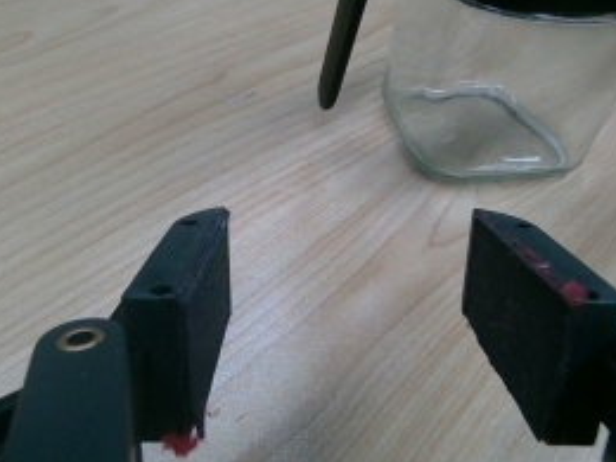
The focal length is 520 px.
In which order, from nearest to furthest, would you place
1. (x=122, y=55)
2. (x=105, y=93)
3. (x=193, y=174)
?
1. (x=193, y=174)
2. (x=105, y=93)
3. (x=122, y=55)

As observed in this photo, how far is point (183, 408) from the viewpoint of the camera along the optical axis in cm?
7.4

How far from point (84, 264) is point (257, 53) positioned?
14.6cm

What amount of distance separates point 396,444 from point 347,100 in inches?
6.01

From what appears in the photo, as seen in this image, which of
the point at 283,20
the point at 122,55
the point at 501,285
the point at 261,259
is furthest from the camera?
the point at 283,20

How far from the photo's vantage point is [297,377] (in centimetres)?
13.6

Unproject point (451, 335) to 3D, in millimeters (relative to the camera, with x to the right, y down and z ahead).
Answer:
(41, 30, 149)

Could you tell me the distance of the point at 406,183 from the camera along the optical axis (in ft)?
0.636

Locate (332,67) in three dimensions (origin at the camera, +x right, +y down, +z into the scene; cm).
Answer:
(0.9, -5.8, 18.1)

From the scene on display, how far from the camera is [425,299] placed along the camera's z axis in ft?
0.515

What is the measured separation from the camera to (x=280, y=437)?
12.5cm

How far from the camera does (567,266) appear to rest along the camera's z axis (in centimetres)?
7.8

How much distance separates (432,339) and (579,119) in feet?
0.321

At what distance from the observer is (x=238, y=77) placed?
0.237 m

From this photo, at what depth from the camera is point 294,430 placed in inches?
4.97

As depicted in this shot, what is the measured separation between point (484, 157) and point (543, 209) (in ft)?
0.098

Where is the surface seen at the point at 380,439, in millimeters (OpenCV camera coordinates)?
(18, 51, 126)

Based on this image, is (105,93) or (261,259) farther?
(105,93)

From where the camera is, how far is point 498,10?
0.480ft

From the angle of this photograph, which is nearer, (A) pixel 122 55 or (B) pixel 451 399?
(B) pixel 451 399

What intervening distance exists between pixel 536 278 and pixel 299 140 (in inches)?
5.62

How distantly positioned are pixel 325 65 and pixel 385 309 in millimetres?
92
